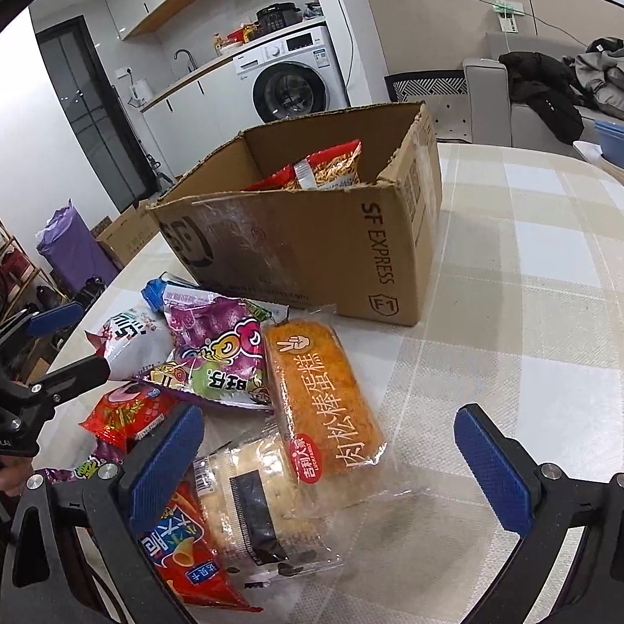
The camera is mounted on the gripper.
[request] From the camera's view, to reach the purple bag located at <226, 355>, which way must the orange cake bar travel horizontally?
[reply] Left.
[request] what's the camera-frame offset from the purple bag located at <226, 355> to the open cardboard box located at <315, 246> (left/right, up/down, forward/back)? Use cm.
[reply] 5.9 cm to the right, 6.7 cm up, 1.2 cm back.
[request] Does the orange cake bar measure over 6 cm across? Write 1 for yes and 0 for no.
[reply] 0
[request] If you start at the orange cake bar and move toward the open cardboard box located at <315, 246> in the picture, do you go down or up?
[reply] Up.
